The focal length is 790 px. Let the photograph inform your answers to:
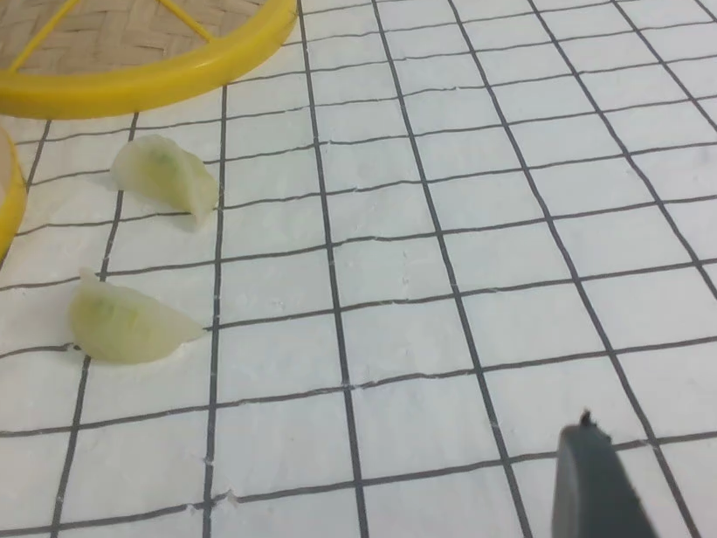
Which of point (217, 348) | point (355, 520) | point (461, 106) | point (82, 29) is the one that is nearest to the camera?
point (355, 520)

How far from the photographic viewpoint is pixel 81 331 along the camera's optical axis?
0.299m

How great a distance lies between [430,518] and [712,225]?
176mm

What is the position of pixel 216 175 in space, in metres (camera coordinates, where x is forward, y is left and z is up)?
(0.388, 0.069, 0.046)

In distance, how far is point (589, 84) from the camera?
41.5 centimetres

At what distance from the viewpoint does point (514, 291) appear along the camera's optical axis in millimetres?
307

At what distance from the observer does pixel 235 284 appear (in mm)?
326

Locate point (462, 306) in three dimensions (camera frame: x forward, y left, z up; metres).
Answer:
(0.303, -0.040, -0.015)

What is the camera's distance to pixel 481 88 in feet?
1.387

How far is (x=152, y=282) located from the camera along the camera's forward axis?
1.090ft

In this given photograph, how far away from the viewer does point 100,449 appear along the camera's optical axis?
0.886 feet

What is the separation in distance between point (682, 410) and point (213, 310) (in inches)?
6.95

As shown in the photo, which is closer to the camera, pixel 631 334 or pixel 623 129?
pixel 631 334

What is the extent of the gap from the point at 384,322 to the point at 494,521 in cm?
9.2

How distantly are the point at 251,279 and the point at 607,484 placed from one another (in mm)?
247

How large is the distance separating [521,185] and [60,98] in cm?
25.1

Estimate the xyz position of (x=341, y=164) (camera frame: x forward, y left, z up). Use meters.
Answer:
(0.383, 0.008, 0.050)

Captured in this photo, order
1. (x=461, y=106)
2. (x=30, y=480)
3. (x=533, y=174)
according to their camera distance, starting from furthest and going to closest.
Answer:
(x=461, y=106) → (x=533, y=174) → (x=30, y=480)

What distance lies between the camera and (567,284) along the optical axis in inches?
12.06

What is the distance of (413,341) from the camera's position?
11.50 inches

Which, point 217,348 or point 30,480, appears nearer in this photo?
point 30,480

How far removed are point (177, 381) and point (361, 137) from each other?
0.167 metres

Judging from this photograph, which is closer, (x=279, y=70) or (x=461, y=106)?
(x=461, y=106)
